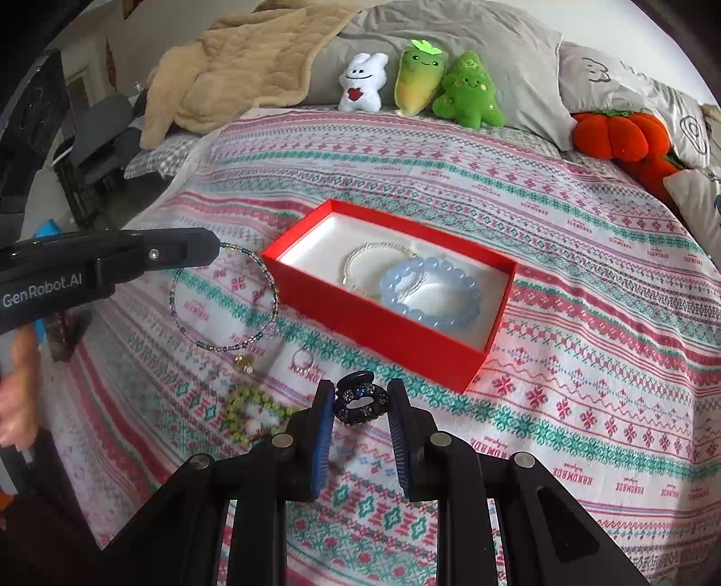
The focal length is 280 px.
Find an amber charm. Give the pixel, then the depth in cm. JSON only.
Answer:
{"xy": [245, 363], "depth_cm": 21.3}

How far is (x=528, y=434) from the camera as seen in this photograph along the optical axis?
0.513ft

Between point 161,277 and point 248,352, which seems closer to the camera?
point 248,352

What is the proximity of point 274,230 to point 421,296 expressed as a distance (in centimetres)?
19.9

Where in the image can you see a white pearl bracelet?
(361, 257)

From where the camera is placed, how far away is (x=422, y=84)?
0.46m

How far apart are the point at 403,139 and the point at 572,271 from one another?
324 millimetres

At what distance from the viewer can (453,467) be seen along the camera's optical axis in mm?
65

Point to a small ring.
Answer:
[301, 358]

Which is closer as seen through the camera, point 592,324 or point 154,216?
point 592,324

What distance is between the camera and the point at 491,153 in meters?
0.34

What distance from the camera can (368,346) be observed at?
20.8 cm

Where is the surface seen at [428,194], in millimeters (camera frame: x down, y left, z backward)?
(-152, -82, -312)

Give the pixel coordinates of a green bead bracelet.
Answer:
(252, 412)

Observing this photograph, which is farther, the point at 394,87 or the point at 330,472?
the point at 394,87

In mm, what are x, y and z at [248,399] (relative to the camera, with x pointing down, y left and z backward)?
(62, 86, -193)

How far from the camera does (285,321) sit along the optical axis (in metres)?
0.23

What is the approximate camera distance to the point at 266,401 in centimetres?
19.0

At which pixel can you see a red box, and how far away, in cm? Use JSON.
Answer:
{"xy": [382, 324], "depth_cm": 17.6}

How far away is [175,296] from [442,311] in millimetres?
261

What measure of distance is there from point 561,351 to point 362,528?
0.20 m

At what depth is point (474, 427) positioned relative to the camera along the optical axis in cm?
16.6

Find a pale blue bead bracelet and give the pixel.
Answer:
(430, 293)
